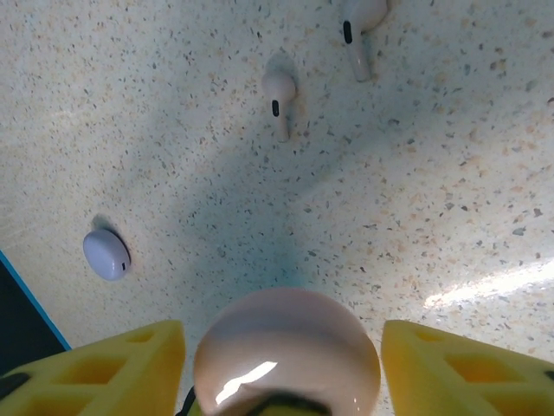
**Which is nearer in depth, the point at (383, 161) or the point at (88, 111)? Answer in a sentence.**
Of the two, the point at (383, 161) and the point at (88, 111), the one nearest the camera is the point at (383, 161).

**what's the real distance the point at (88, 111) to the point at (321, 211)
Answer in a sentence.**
The point at (321, 211) lies at a distance from the point at (88, 111) of about 0.197 metres.

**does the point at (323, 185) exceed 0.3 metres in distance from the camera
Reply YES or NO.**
NO

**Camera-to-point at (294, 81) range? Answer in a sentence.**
The distance between the lens and the point at (294, 81) is 0.156 metres.

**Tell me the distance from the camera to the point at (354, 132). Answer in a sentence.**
Seen from the camera, the point at (354, 132) lies at a depth of 0.151 metres.

